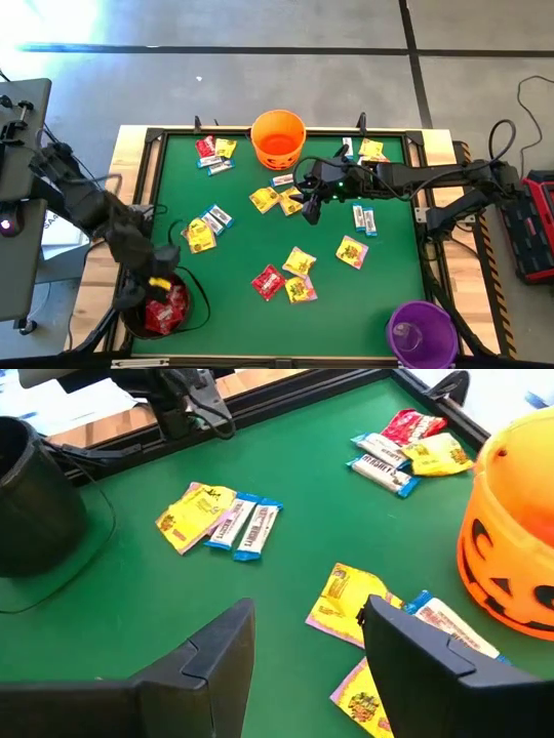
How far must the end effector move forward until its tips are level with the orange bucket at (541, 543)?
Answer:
9.6 cm.
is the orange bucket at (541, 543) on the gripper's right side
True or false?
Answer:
True.
